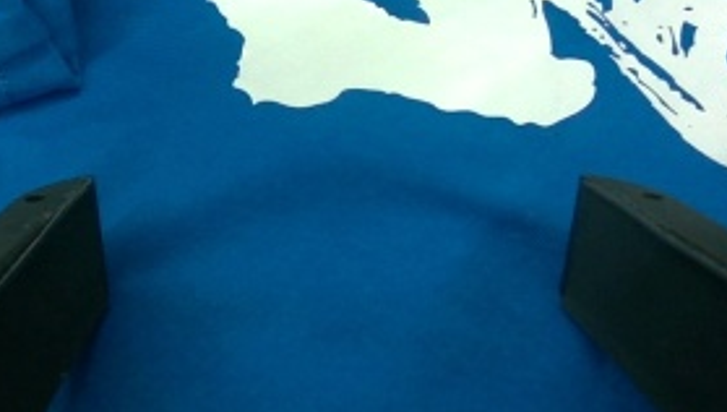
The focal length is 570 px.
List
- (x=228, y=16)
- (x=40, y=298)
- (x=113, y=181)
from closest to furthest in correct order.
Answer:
(x=40, y=298) → (x=113, y=181) → (x=228, y=16)

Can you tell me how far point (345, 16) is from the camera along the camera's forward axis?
0.12m

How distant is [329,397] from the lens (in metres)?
0.09

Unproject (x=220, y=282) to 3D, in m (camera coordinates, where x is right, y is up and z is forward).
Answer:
(-0.023, -0.012, 0.089)

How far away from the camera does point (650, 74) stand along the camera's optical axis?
11.7 centimetres

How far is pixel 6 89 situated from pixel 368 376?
0.08 m

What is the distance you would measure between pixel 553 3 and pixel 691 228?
6.8 cm

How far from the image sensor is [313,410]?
8.4 cm

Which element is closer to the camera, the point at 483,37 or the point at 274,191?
the point at 274,191

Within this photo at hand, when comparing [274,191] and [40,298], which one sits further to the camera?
[274,191]

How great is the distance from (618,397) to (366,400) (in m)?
0.04

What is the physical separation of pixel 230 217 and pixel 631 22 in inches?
4.12

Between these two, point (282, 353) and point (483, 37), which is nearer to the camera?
point (282, 353)

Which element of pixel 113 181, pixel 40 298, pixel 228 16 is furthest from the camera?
pixel 228 16

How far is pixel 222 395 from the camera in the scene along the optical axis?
0.272 feet

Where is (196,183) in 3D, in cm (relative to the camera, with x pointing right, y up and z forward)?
(-2.9, 0.4, 9.4)

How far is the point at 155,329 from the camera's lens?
85 mm

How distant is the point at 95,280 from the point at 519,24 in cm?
9.7

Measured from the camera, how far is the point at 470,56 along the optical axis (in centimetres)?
11.6

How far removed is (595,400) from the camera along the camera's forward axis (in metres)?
0.09

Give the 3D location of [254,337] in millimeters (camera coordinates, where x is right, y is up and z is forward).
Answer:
(-17, -20, 87)

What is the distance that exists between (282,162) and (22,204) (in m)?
0.04

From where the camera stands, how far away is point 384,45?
116 mm
